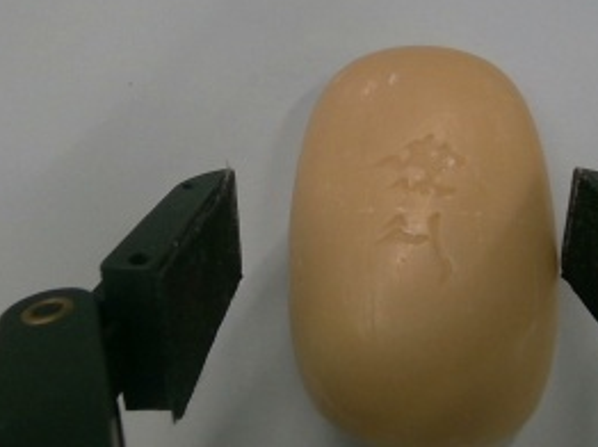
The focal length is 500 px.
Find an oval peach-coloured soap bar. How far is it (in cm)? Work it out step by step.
Pixel: (425, 254)
Endpoints: (291, 246), (553, 246)
Apparent size = 553 - 291 = 262 px
Physical size ≈ 5.5 cm
Depth = focal length · physical size / apparent size = 500 · 5.5 / 262 = 10.5 cm
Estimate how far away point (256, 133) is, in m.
0.14
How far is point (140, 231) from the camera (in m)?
0.07
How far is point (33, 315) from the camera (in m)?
0.06
